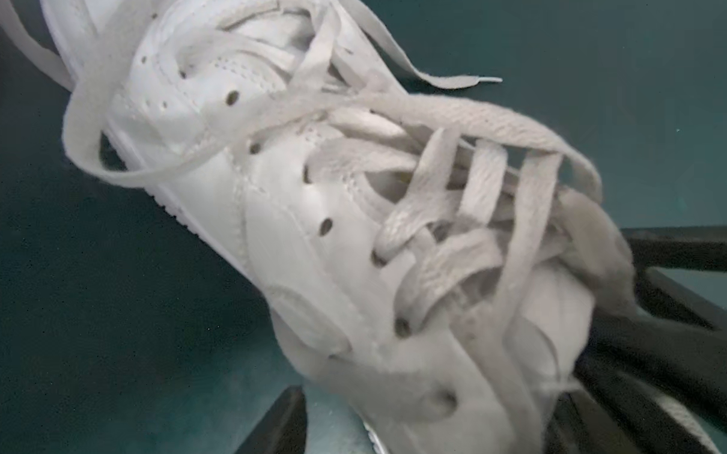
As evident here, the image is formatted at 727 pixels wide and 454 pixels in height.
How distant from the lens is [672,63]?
0.265 m

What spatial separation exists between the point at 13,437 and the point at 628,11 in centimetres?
37.4

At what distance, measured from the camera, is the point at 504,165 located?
85 millimetres

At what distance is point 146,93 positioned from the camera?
0.339 feet

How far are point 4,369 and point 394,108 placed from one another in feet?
0.458

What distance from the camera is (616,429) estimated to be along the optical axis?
82 mm

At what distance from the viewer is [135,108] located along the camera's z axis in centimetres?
10.5

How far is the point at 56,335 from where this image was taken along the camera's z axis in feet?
0.479

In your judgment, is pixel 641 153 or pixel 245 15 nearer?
pixel 245 15

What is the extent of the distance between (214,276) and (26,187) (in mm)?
63

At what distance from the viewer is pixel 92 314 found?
5.87 inches

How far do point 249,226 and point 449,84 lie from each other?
14.6cm

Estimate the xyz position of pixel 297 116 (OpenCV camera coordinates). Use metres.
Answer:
(-0.014, -0.024, 0.091)

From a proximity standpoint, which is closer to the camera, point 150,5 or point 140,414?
point 150,5

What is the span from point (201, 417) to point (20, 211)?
0.086m

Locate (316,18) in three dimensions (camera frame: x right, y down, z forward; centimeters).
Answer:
(-1.3, -5.5, 11.0)

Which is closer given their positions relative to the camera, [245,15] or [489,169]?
[489,169]

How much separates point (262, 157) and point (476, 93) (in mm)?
151

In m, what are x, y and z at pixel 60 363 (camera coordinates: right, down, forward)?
(-0.093, 0.039, 0.146)

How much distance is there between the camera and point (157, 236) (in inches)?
6.16

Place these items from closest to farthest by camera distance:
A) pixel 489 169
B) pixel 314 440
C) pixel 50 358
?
pixel 489 169 → pixel 50 358 → pixel 314 440

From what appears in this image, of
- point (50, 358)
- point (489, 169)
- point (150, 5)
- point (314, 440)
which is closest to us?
point (489, 169)

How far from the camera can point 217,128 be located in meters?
0.098
